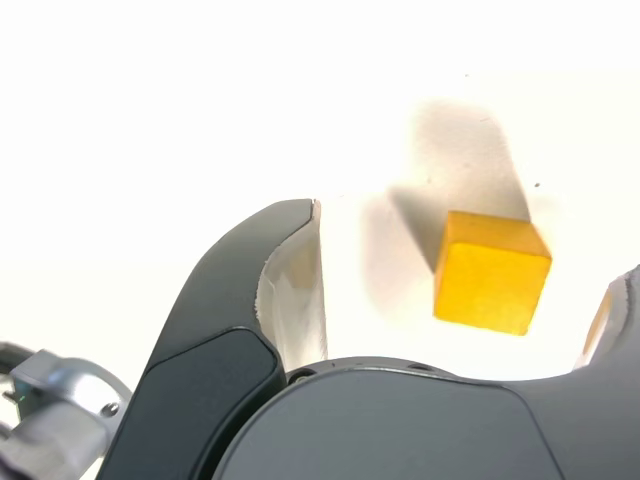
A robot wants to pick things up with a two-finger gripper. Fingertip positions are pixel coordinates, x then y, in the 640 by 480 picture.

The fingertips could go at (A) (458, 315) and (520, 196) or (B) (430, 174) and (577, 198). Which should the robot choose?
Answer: A

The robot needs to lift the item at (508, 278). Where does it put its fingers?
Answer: [[416, 249], [552, 272]]

